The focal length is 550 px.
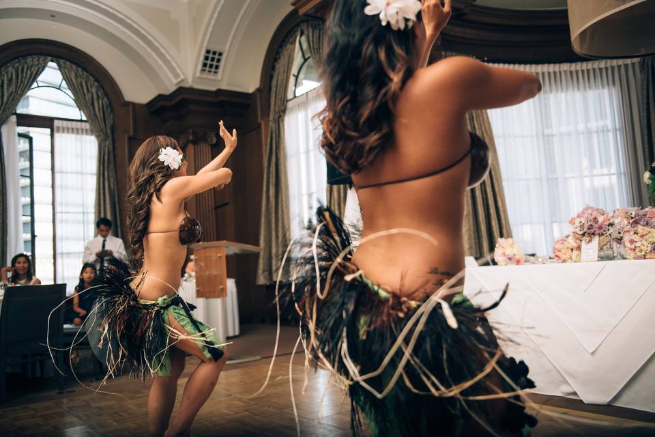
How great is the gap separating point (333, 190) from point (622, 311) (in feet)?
14.8

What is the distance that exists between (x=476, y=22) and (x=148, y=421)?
5.56 meters

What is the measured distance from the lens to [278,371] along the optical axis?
4.49 m

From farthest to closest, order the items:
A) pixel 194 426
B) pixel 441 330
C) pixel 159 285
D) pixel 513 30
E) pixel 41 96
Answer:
pixel 41 96 → pixel 513 30 → pixel 194 426 → pixel 159 285 → pixel 441 330

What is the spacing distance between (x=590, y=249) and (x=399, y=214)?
227 cm

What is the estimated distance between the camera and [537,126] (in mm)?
6977

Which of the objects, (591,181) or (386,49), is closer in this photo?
(386,49)

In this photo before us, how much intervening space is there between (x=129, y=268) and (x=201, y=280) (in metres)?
2.50

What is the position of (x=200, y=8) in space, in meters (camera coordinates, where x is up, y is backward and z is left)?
(3.07, -8.12, 1.85)

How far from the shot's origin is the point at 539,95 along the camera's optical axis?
6859 millimetres

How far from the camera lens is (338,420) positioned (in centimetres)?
293

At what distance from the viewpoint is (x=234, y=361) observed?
201 inches

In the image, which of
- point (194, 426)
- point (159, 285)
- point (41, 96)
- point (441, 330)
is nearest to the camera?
point (441, 330)

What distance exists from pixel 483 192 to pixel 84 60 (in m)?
6.17

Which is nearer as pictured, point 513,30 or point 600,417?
point 600,417

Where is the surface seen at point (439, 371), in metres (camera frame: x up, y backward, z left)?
(-0.31, -1.13, -0.23)

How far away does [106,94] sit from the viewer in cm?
854

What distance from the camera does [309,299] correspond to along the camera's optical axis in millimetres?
1368

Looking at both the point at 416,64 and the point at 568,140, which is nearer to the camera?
the point at 416,64

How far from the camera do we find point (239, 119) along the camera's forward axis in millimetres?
8953

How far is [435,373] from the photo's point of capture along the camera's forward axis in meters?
1.13

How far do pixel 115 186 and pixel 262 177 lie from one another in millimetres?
2207

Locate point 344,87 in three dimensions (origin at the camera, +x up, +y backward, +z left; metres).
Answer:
(0.30, -1.29, -0.04)
